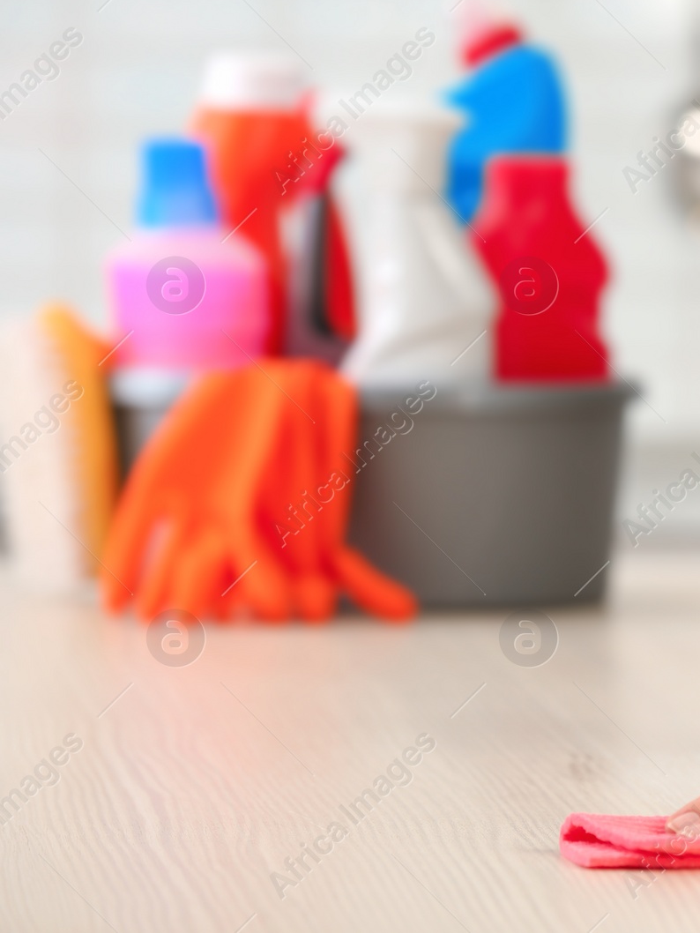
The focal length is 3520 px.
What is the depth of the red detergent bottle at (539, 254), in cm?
283.9
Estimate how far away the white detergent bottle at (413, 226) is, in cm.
278.7
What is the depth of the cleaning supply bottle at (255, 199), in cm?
284.8
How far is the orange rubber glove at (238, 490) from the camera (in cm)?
277.0
